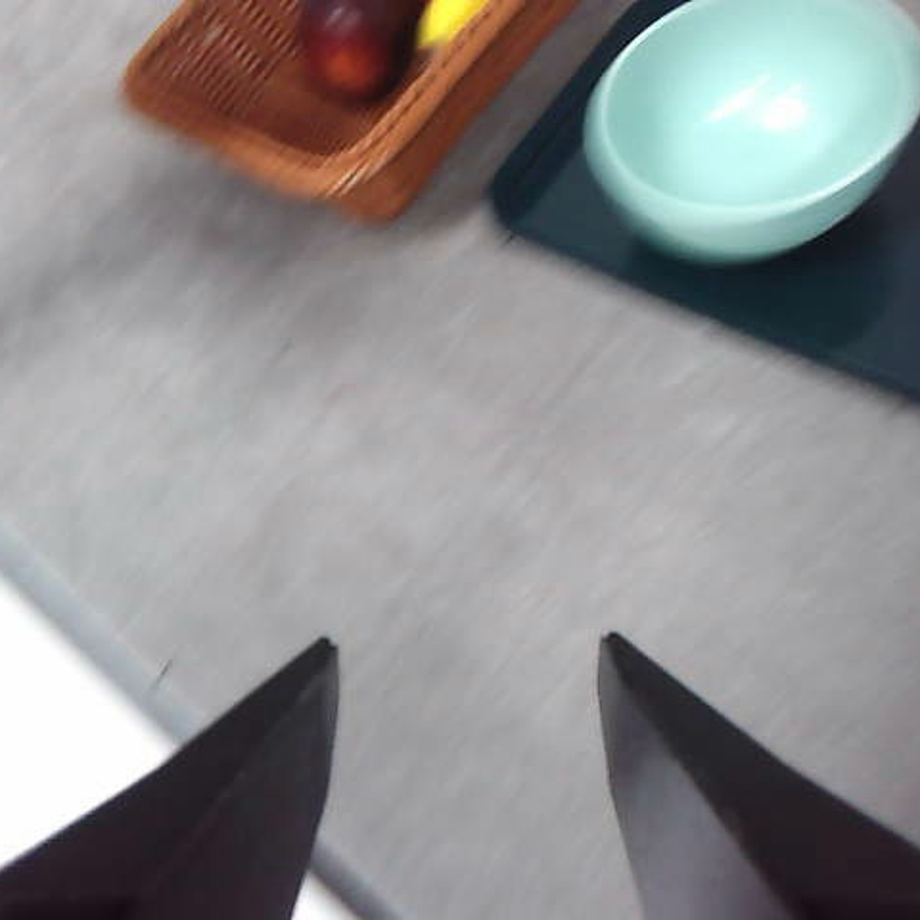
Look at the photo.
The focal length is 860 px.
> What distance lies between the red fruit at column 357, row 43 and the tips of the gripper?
approx. 0.415 meters
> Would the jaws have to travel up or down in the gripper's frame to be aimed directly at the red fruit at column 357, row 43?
up
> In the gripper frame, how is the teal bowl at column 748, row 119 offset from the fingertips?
right by 0.128 meters, up by 0.073 meters and forward by 0.315 meters
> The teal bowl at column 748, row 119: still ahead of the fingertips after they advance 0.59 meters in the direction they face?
no
